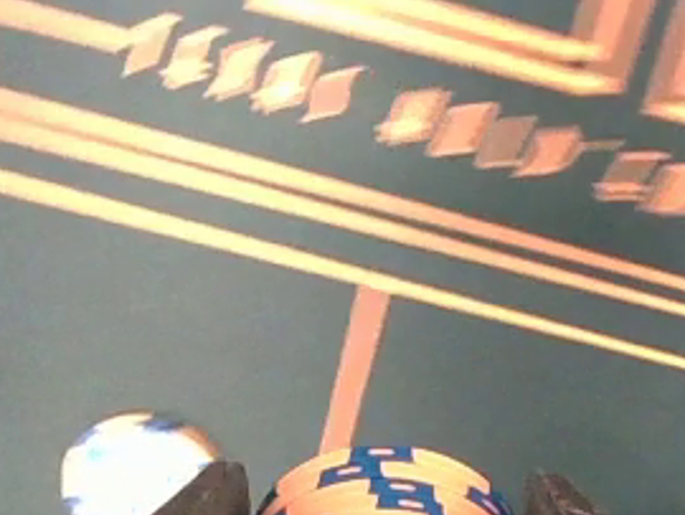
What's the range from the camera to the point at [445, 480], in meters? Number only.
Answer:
0.127
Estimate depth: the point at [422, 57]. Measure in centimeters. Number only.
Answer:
22.6
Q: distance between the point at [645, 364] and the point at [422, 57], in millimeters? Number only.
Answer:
91
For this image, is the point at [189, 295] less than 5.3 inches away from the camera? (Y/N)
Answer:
N
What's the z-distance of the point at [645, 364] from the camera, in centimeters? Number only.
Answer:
23.9
